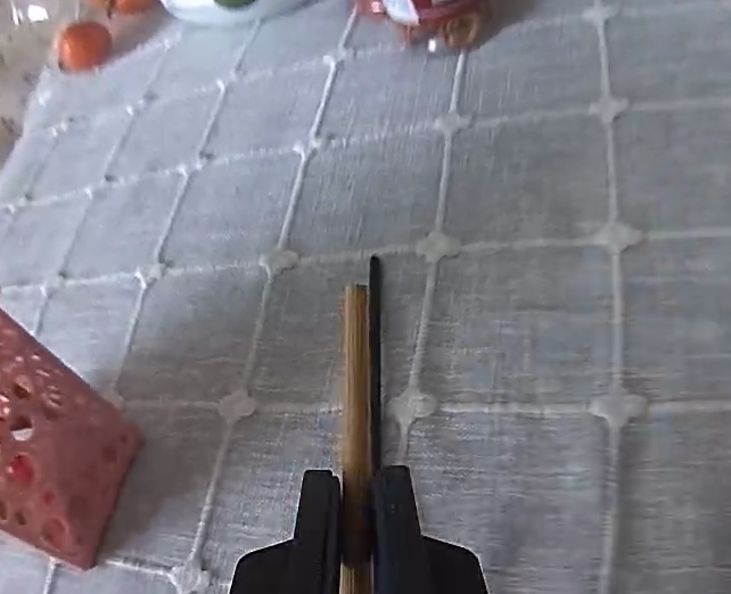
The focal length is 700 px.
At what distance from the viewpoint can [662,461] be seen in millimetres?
196

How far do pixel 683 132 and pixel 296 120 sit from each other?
7.56 inches

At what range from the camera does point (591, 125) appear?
28.1 centimetres

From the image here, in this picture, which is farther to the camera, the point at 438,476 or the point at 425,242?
the point at 425,242

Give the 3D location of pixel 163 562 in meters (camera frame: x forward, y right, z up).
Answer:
(0.239, -0.075, -0.098)

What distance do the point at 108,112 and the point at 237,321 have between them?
0.232 m

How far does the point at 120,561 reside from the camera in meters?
0.246

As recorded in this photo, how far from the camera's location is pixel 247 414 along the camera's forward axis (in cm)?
26.4

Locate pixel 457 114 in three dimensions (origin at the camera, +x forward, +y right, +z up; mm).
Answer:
(314, 42, 84)

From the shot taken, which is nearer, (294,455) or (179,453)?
(294,455)

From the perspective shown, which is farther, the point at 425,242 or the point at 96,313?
the point at 96,313

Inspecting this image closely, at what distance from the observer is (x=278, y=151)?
13.64 inches

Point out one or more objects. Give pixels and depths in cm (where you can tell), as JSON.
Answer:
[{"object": "pink perforated basket", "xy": [13, 420], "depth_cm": 22.0}, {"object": "wooden chopstick", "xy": [352, 373]}]

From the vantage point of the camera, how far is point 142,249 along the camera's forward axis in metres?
0.343

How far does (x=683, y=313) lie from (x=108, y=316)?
0.836ft

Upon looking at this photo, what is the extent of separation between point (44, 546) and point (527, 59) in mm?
298

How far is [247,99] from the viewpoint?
1.255 ft

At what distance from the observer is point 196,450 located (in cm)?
26.3
